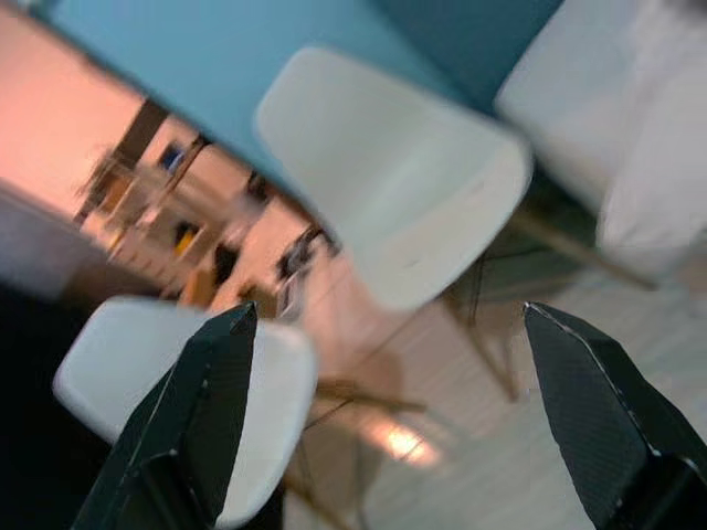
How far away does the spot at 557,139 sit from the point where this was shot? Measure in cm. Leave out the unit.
81.6

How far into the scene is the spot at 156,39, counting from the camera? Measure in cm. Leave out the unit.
92.4

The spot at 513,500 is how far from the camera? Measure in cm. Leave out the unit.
86.2

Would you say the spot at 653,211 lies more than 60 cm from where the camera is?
no

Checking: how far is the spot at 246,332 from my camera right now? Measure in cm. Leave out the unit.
10.3

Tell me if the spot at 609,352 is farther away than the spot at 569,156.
no

